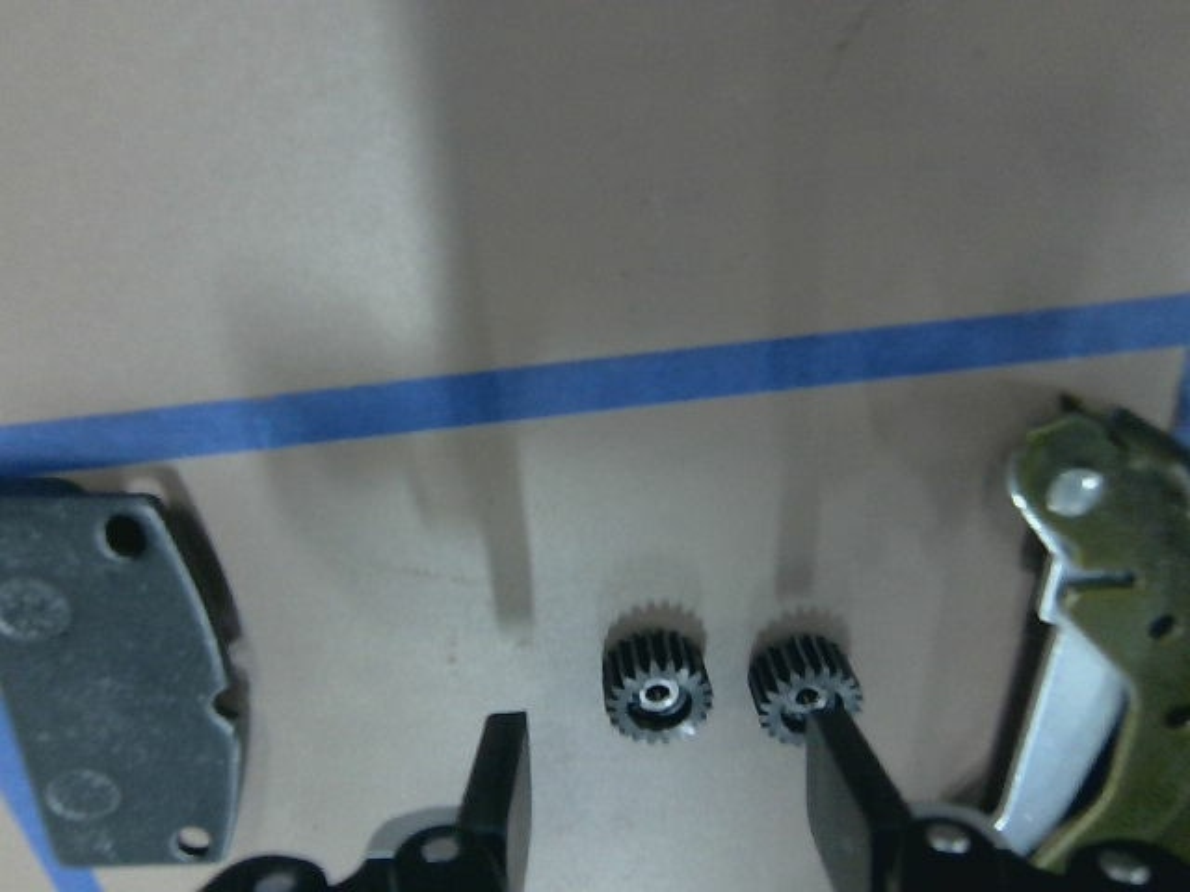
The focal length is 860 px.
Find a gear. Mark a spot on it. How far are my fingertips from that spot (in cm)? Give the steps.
Where the fingertips would meet: pixel (666, 758), depth ≈ 16.0 cm
Gear: pixel (655, 673), depth ≈ 17.1 cm
Forward = object depth - fingertip depth = 17.1 - 16.0 = 1.1 cm
Right of the fingertips ≈ -0.1 cm
Down from the fingertips ≈ -1.3 cm
Straight-line distance = √(forward² + right² + down²) = √(1.1² + (-0.1)² + (-1.3)²) = 1.7 cm
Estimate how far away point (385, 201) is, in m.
0.135
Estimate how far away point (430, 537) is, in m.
0.163
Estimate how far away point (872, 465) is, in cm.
16.3
